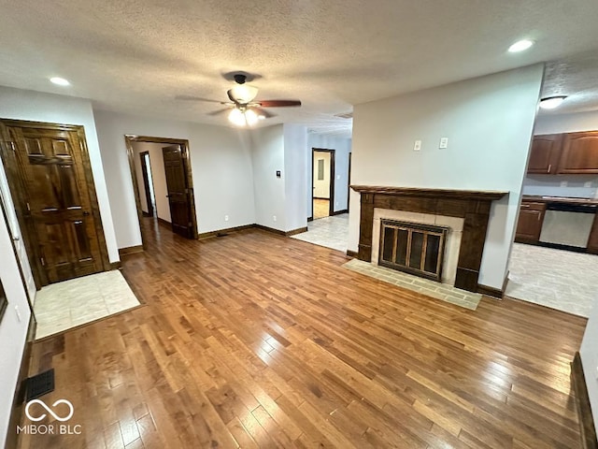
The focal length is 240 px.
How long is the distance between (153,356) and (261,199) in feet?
14.0

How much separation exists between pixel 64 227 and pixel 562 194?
8256 millimetres

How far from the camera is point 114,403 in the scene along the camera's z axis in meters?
1.63

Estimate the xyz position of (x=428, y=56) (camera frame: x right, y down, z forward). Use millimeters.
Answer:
(1111, -1440, 2102)

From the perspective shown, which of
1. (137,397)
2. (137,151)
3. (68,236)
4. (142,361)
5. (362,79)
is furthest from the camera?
(137,151)

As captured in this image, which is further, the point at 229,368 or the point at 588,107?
the point at 588,107

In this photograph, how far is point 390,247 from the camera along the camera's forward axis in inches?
142

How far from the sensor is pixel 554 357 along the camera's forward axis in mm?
1968

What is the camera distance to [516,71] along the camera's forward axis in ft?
7.83

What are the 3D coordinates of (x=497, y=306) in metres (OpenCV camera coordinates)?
(2.17, 0.89, 2.68)

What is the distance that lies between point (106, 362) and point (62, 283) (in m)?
2.12

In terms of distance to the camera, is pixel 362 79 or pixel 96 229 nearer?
pixel 362 79

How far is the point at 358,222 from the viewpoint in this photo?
3.96 meters

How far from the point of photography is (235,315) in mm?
2570

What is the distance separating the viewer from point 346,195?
8094mm

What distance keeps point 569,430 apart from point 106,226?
5.08 meters

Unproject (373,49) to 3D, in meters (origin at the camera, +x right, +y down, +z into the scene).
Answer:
(0.60, -1.41, 1.97)

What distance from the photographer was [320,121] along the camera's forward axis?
4820 millimetres

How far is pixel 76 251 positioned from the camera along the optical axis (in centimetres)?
343

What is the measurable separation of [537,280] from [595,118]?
3228 mm

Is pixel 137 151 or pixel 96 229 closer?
pixel 96 229

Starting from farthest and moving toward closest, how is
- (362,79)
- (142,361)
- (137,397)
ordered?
(362,79)
(142,361)
(137,397)

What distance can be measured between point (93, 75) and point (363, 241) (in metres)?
3.83
